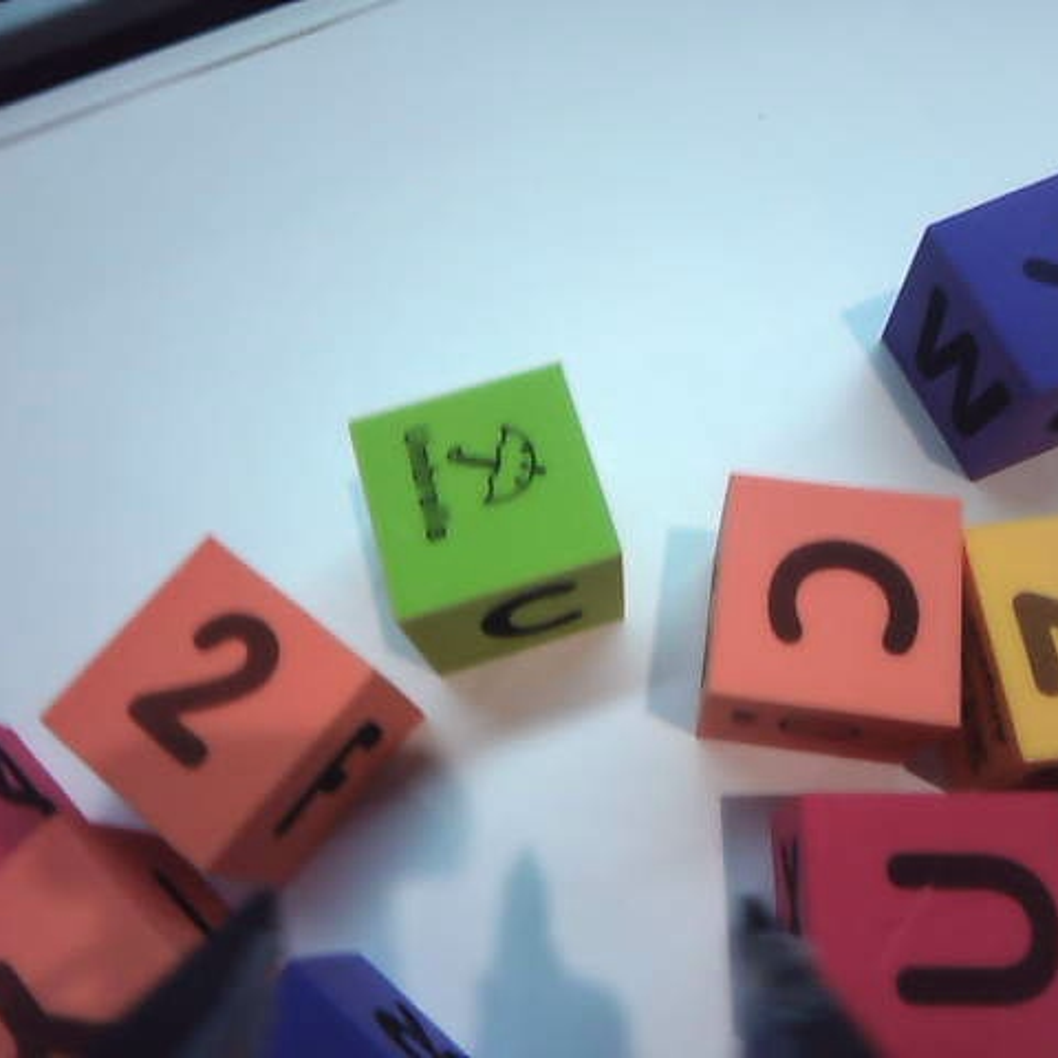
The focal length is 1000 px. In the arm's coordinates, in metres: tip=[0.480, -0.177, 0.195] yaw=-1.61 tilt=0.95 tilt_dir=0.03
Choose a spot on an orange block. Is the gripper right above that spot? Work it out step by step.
Orange block: pixel (221, 715)
Going straight down, the gripper lands at: (616, 980)
Offset right in the picture ≈ -0.078 m
Offset up in the picture ≈ 0.046 m
Picture right, in the arm's axes = (cos(yaw), sin(yaw)) = (cos(-1.61), sin(-1.61)) = (-0.039, -0.999)
Picture up, in the arm's axes = (-sin(yaw), cos(yaw)) = (0.999, -0.039)
Move = offset right · picture right + offset up · picture up = -0.078 · (-0.039, -0.999) + 0.046 · (0.999, -0.039) = (0.049, 0.076) m
New position = tip + move = (0.480, -0.177) + (0.049, 0.076) = (0.529, -0.101) m
Length of the move = √(0.049² + 0.076²) = 0.090 m
Lined up (within 0.02 m)? 0.090 ≥ 0.02, so no
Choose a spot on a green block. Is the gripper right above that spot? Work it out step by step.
Green block: pixel (497, 534)
Going straight down, the gripper lands at: (616, 980)
Offset right in the picture ≈ -0.023 m
Offset up in the picture ≈ 0.086 m
Picture right, in the arm's axes = (cos(yaw), sin(yaw)) = (cos(-1.61), sin(-1.61)) = (-0.039, -0.999)
Picture up, in the arm's axes = (-sin(yaw), cos(yaw)) = (0.999, -0.039)
Move = offset right · picture right + offset up · picture up = -0.023 · (-0.039, -0.999) + 0.086 · (0.999, -0.039) = (0.087, 0.020) m
New position = tip + move = (0.480, -0.177) + (0.087, 0.020) = (0.567, -0.157) m
Length of the move = √(0.087² + 0.020²) = 0.089 m
Lined up (within 0.02 m)? 0.089 ≥ 0.02, so no
